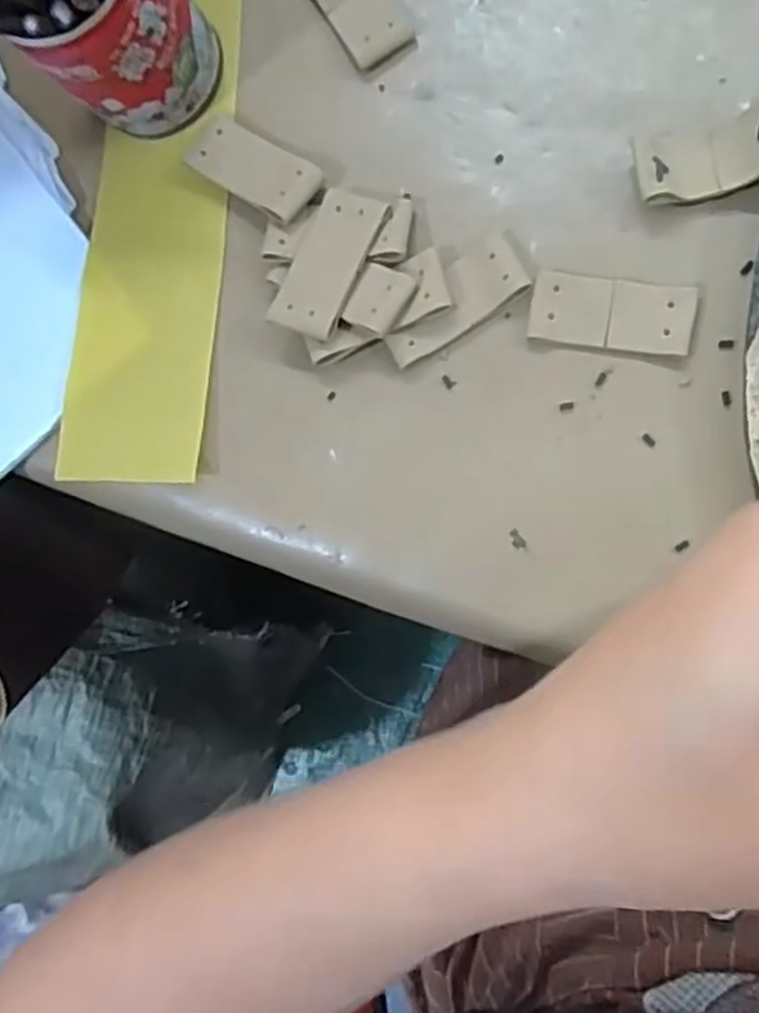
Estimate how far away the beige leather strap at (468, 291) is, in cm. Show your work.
Opposite edges: (388, 349), (518, 254)
Actual size ≈ 6.4 cm
Size in pixels = √((518 - 388)² + (349 - 254)²) = 161 px
Focal length ≈ 790 px
Distance = focal length · actual size / size in pixels = 790 · 6.4 / 161 = 31.4 cm
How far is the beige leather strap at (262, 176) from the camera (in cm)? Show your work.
Opposite edges: (202, 135), (310, 201)
Actual size ≈ 5.3 cm
Size in pixels = √((310 - 202)² + (201 - 135)²) = 127 px
Distance = focal length · actual size / size in pixels = 790 · 5.3 / 127 = 33.0 cm
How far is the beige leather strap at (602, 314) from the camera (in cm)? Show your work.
Opposite edges: (530, 306), (694, 323)
Actual size ≈ 6.4 cm
Size in pixels = √((694 - 530)² + (323 - 306)²) = 165 px
Distance = focal length · actual size / size in pixels = 790 · 6.4 / 165 = 30.6 cm
